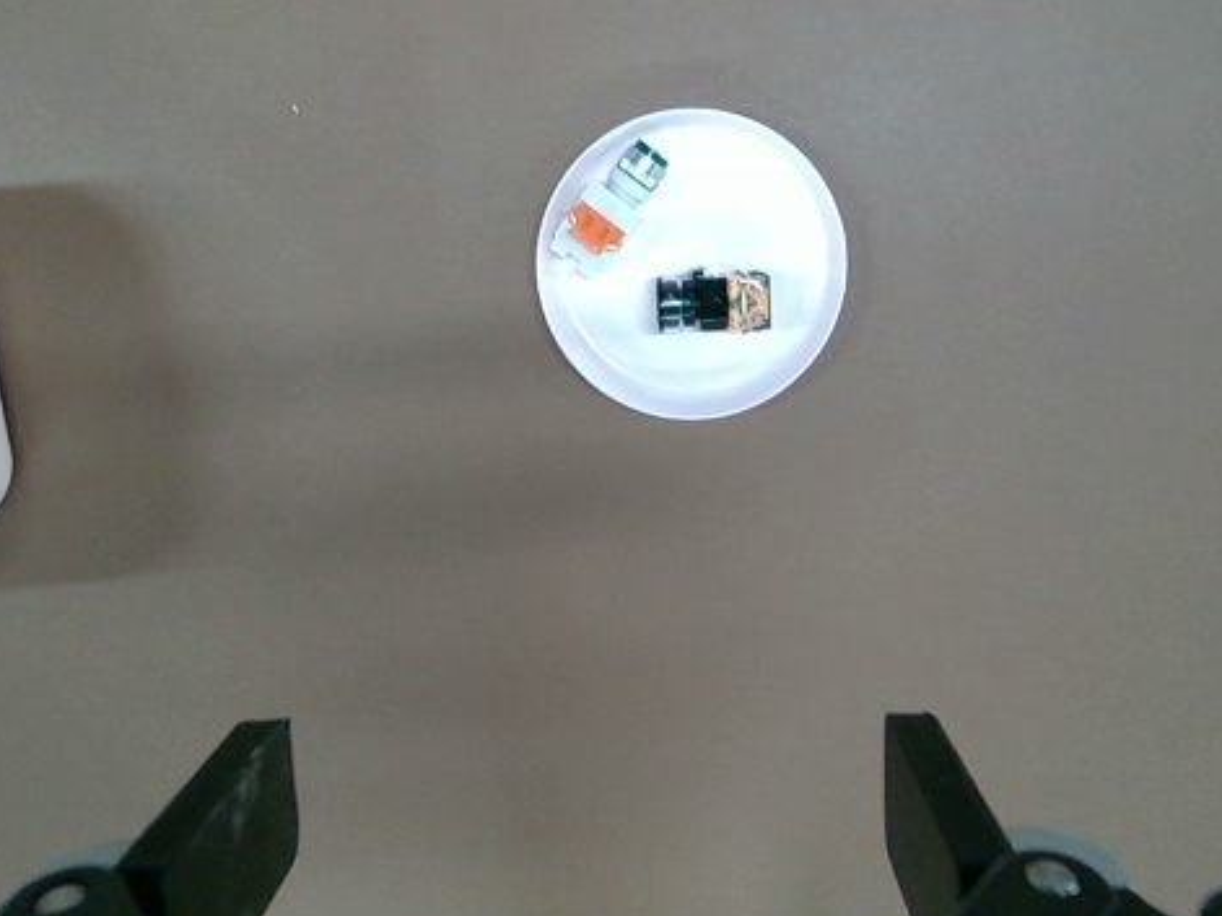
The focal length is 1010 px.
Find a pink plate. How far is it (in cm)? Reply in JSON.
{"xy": [792, 328], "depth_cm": 61.4}
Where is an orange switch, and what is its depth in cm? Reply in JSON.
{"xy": [714, 302], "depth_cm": 60.5}
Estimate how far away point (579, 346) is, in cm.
61.6
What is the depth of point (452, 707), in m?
0.670
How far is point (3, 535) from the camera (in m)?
0.664
